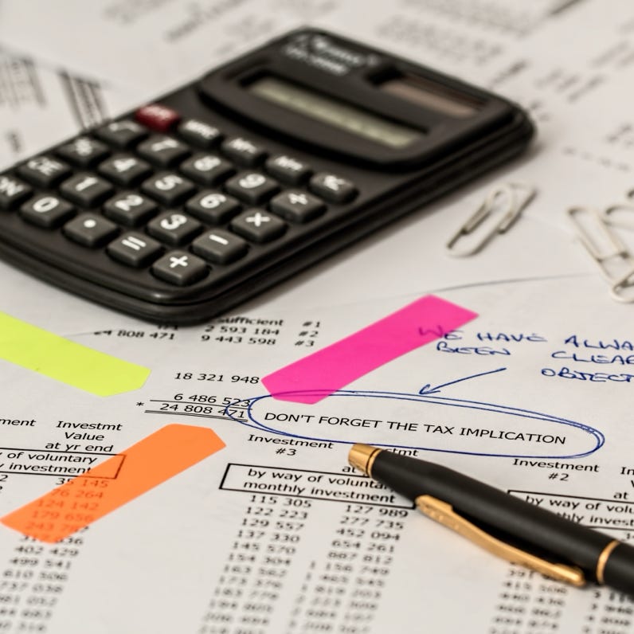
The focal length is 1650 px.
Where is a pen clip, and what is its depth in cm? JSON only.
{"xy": [495, 543], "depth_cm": 33.5}
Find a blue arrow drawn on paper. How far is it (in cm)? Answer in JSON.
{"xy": [437, 388], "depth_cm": 37.8}
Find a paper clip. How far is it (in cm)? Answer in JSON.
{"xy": [491, 210], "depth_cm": 44.2}
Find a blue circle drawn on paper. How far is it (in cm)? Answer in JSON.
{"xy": [417, 399], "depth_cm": 37.4}
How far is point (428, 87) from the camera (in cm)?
47.1
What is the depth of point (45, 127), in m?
0.491
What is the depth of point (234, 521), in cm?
34.6
